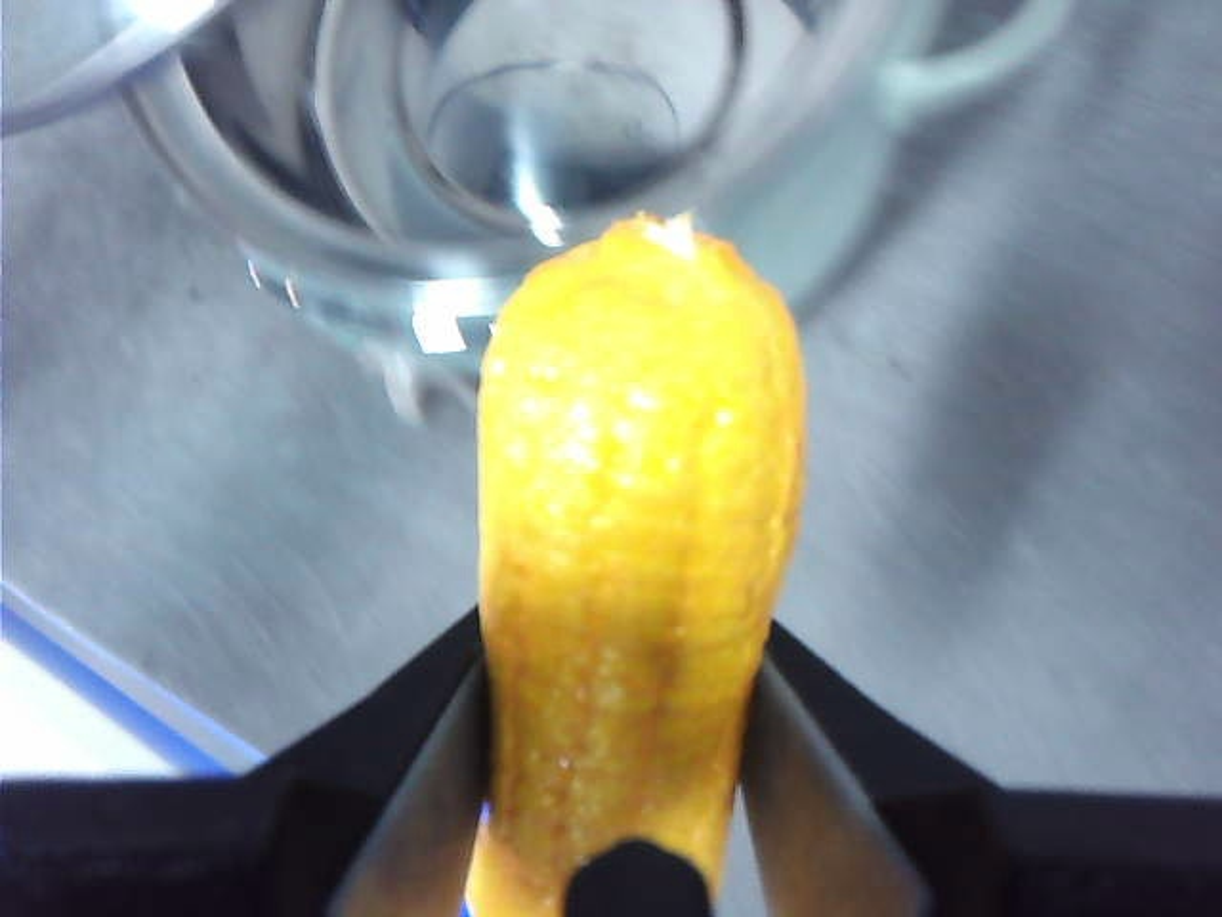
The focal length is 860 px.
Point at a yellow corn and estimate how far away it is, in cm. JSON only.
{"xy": [634, 575], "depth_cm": 9.2}
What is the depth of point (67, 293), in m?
0.40
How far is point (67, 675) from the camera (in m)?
0.38
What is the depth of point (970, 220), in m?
0.33
